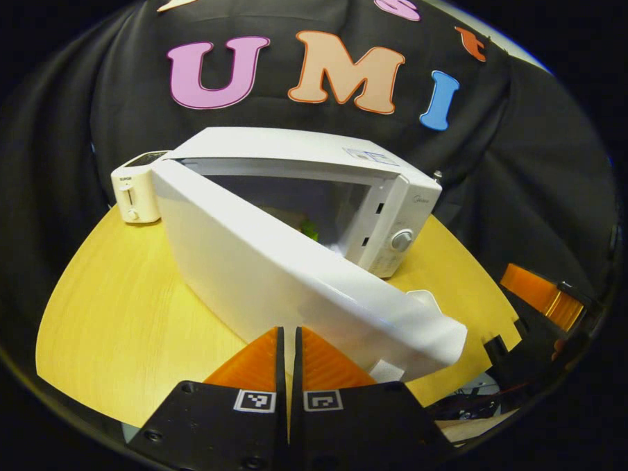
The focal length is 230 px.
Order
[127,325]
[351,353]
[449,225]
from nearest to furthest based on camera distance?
[351,353]
[127,325]
[449,225]

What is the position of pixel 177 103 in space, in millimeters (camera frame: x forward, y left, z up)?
(456, 394, 460)

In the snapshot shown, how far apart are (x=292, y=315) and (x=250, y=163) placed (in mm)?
196

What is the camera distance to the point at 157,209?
44.8 centimetres

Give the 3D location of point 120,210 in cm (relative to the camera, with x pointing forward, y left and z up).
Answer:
(39.3, 47.8, 7.5)

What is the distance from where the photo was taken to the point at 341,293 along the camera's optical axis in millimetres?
115

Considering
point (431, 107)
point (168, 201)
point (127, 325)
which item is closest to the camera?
point (168, 201)

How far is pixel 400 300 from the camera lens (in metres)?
0.117

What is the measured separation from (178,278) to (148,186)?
0.263 meters

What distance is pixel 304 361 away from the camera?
3.89 inches

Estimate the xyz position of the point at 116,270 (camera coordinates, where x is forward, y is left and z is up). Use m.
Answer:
(0.307, 0.390, -0.079)

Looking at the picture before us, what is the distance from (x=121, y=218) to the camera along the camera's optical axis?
0.434 m

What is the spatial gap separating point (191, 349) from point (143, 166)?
452 millimetres

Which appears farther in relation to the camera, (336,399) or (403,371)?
(403,371)

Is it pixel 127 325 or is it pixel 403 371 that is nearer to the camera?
pixel 403 371

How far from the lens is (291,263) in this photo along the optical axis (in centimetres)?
12.5

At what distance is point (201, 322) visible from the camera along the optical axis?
289 millimetres

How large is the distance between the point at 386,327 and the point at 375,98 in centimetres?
70.2

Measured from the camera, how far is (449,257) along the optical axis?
1.805ft

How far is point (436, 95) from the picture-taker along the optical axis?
0.519 m

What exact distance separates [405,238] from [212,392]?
35.1 cm

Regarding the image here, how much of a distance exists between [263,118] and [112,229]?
0.550 m

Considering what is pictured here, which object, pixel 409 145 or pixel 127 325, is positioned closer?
pixel 127 325
